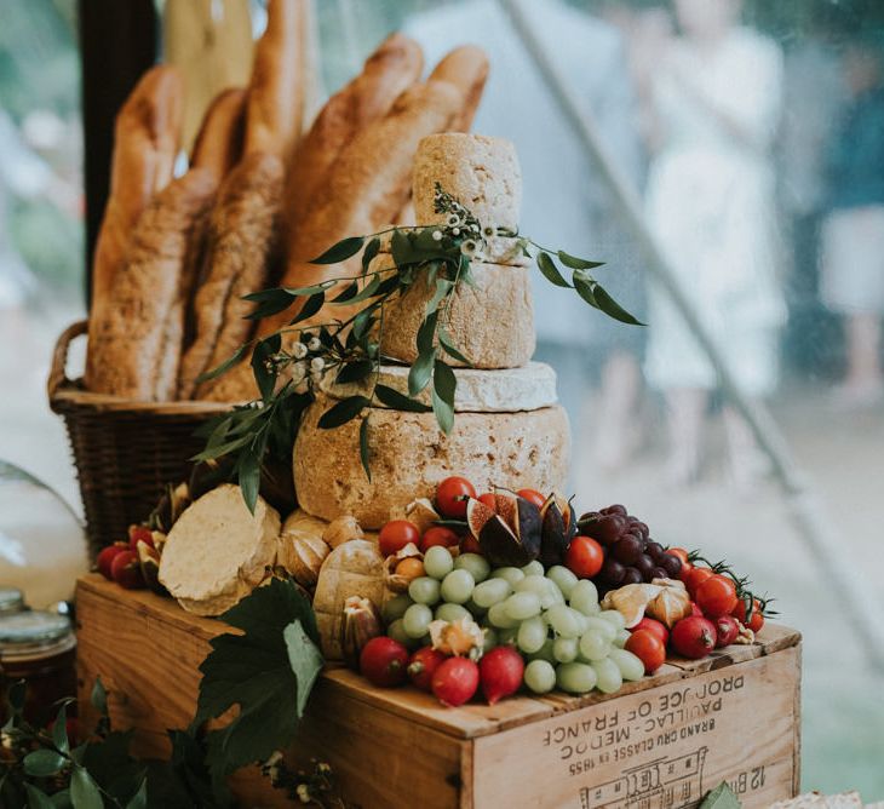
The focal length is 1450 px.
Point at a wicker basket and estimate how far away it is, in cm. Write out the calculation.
Position in the image: (121, 447)
Endpoints: (70, 326), (150, 510)
Apparent span = sqrt((150 - 70)^2 + (510 - 326)^2) = 201 px
True span: about 16.1 cm
Distance from the camera = focal length * true span / apparent span = 1450 * 16.1 / 201 = 116.1 cm
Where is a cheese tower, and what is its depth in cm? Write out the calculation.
Position in the image: (486, 388)
Endpoints: (380, 526), (511, 144)
Apparent span = sqrt((511 - 380)^2 + (526 - 144)^2) = 404 px
True span: about 25.4 cm
Distance from the camera = focal length * true span / apparent span = 1450 * 25.4 / 404 = 91.2 cm
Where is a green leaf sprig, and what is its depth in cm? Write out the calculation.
Position in the image: (363, 336)
Endpoints: (200, 455), (534, 241)
Apparent span = sqrt((534 - 200)^2 + (455 - 241)^2) = 397 px
True span: about 24.8 cm
Distance from the camera = focal length * true span / apparent span = 1450 * 24.8 / 397 = 90.6 cm
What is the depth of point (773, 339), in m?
1.366
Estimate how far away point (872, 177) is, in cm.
129.9
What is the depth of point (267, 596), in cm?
81.5
